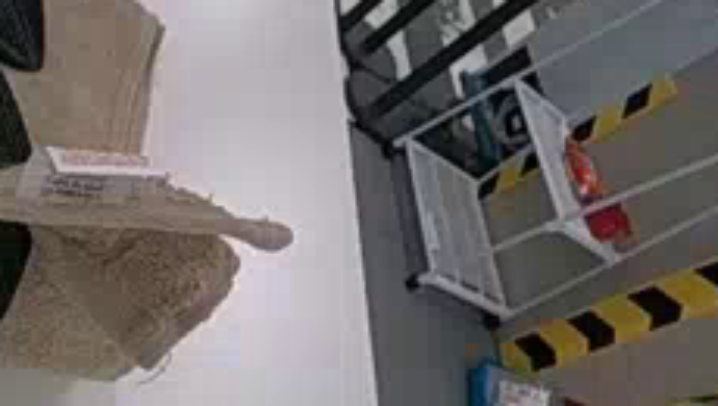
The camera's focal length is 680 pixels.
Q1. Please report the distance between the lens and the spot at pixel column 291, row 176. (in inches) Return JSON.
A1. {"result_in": 19.4}

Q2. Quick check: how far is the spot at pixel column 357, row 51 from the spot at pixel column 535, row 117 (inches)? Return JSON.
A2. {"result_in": 27.5}

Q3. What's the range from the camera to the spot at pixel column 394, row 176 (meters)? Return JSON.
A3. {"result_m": 2.347}

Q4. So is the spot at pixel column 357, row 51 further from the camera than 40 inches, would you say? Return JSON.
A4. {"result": true}

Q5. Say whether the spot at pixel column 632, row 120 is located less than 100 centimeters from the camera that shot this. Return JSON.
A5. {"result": false}

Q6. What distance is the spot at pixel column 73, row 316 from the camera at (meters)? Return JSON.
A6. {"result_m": 0.287}

